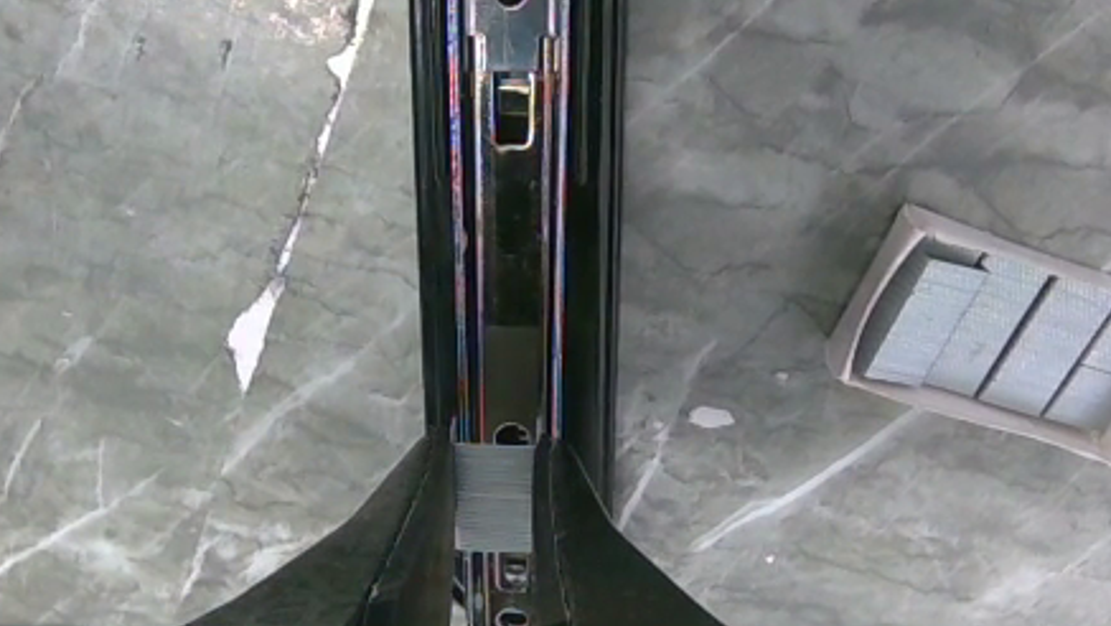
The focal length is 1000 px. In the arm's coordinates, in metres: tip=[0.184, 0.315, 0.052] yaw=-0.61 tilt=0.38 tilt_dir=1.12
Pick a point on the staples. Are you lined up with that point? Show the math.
Staples: at (494, 505)
Spot straight below the gripper: (503, 404)
Offset right in the picture ≈ 0.000 m
Offset up in the picture ≈ -0.009 m
Picture right, in the arm's axes = (cos(yaw), sin(yaw)) = (cos(-0.61), sin(-0.61)) = (0.820, -0.573)
Picture up, in the arm's axes = (-sin(yaw), cos(yaw)) = (0.573, 0.820)
Move = offset right × picture right + offset up × picture up = 0.000 × (0.820, -0.573) + (-0.009) × (0.573, 0.820) = (-0.005, -0.007) m
Goal = tip + move = (0.184, 0.315) + (-0.005, -0.007) = (0.179, 0.308) m
Length of the move = √((-0.005)² + (-0.007)²) = 0.009 m
Lined up (within 0.02 m)? 0.009 < 0.02, so yes
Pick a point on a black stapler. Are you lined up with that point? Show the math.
Black stapler: at (517, 110)
Spot straight below the gripper: (503, 404)
Offset right in the picture ≈ 0.003 m
Offset up in the picture ≈ 0.047 m
Picture right, in the arm's axes = (cos(yaw), sin(yaw)) = (cos(-0.61), sin(-0.61)) = (0.820, -0.573)
Picture up, in the arm's axes = (-sin(yaw), cos(yaw)) = (0.573, 0.820)
Move = offset right × picture right + offset up × picture up = 0.003 × (0.820, -0.573) + 0.047 × (0.573, 0.820) = (0.029, 0.037) m
Goal = tip + move = (0.184, 0.315) + (0.029, 0.037) = (0.213, 0.352) m
Length of the move = √(0.029² + 0.037²) = 0.047 m
Lined up (within 0.02 m)? 0.047 ≥ 0.02, so no
